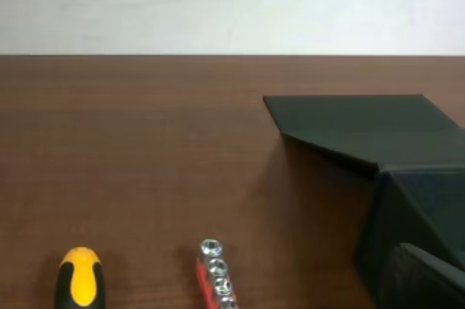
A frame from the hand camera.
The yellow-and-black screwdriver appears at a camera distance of 26.6 centimetres.
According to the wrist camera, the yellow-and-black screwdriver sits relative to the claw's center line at 13.3 centimetres down.
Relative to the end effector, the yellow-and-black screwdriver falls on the left.
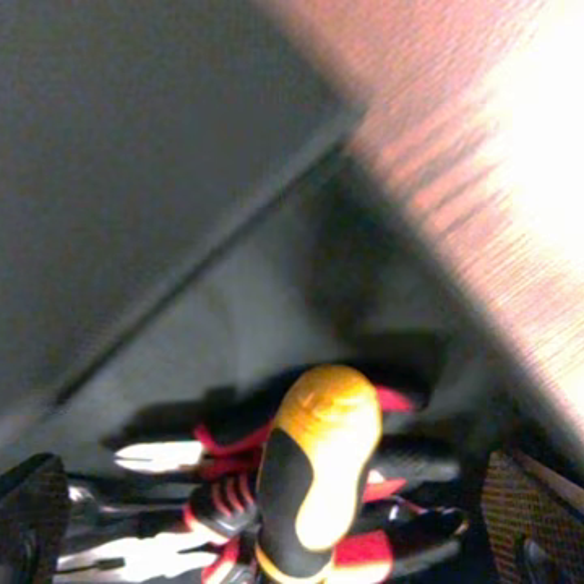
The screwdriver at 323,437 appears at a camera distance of 12.9 centimetres.
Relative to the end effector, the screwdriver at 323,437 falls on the right.
